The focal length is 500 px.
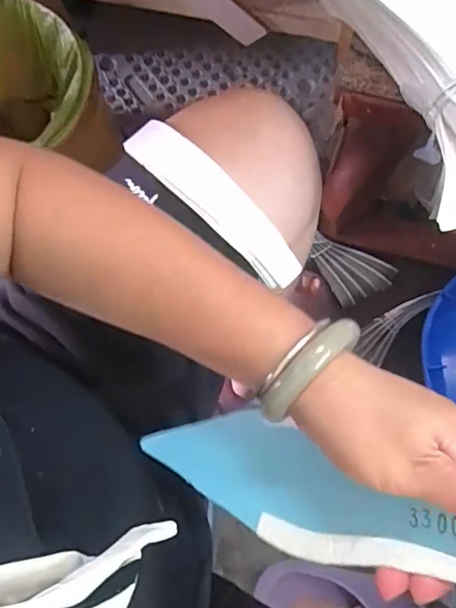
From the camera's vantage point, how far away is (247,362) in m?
0.266

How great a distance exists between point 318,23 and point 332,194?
0.295 metres

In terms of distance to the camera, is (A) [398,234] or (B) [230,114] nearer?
(B) [230,114]

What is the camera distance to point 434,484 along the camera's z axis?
218 mm

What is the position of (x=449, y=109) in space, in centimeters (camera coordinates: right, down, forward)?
(17.4, -15.3, 36.8)

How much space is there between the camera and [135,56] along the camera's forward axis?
993mm

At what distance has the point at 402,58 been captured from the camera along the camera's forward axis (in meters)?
0.378

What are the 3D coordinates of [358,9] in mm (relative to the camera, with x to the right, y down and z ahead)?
(108, -243, 389)

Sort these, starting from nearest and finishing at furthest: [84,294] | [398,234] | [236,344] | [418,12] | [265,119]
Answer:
[236,344]
[84,294]
[418,12]
[265,119]
[398,234]

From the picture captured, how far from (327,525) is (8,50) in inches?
32.63

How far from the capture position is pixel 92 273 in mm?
295

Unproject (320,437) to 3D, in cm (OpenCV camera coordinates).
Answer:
(4.6, 6.5, 24.3)

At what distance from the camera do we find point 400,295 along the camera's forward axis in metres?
0.823

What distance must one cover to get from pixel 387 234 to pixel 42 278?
23.61 inches

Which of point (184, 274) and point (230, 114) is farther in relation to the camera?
point (230, 114)

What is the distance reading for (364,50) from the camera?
0.425 m

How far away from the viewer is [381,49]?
39.6 cm

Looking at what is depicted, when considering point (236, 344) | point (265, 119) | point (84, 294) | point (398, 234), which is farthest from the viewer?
point (398, 234)

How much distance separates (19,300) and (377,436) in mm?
315

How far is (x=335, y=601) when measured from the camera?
0.712m

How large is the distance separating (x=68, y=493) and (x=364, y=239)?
60.9cm

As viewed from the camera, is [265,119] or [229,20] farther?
[229,20]

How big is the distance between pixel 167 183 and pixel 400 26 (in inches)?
8.62
